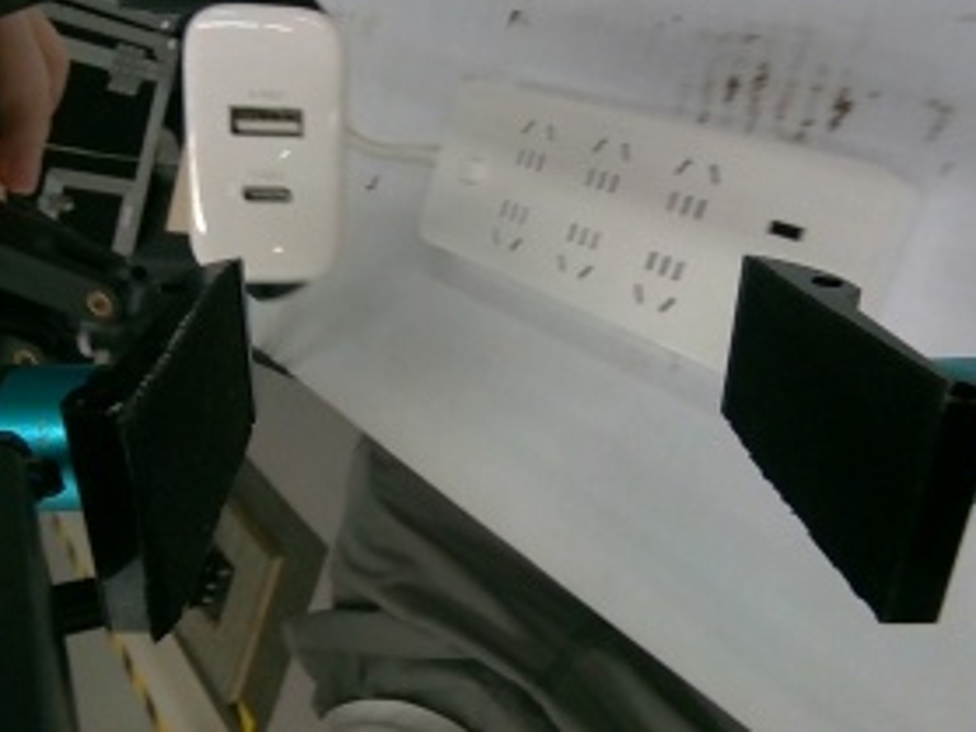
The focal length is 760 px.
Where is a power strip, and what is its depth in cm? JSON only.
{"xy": [652, 222], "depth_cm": 31.1}
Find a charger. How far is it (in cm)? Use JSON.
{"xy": [264, 138], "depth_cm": 15.8}
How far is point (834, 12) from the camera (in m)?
0.291
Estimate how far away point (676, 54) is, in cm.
33.7
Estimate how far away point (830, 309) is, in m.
0.086
